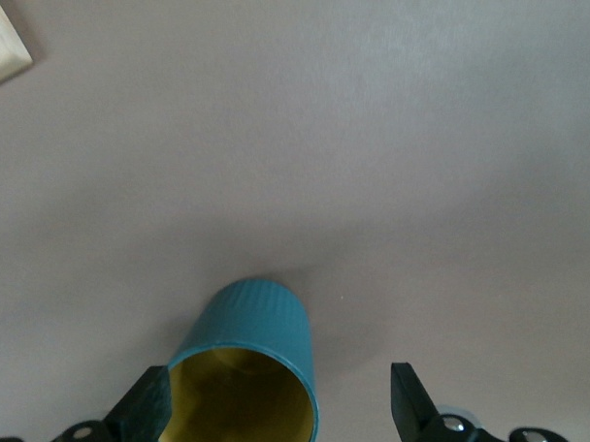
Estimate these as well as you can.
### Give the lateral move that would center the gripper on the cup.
left by 3.3 cm

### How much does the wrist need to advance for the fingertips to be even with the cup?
9.4 cm

